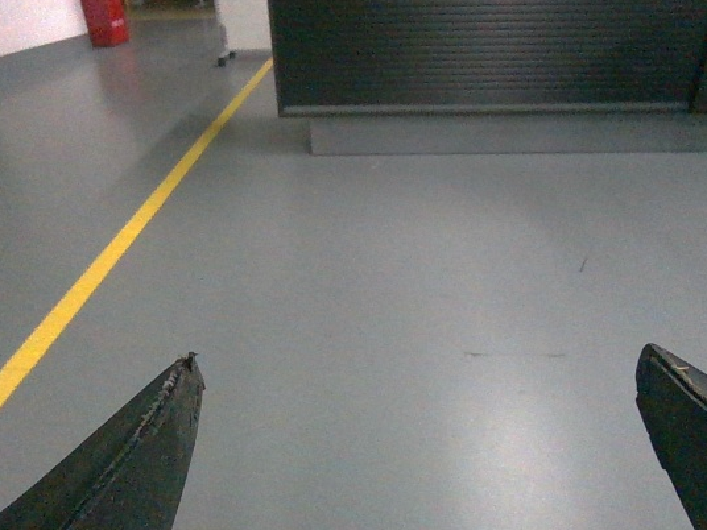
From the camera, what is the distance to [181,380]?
92mm

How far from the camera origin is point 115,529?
0.243ft

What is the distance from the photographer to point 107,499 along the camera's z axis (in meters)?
0.07

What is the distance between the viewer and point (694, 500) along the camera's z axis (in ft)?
0.27

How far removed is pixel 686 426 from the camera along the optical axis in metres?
0.08
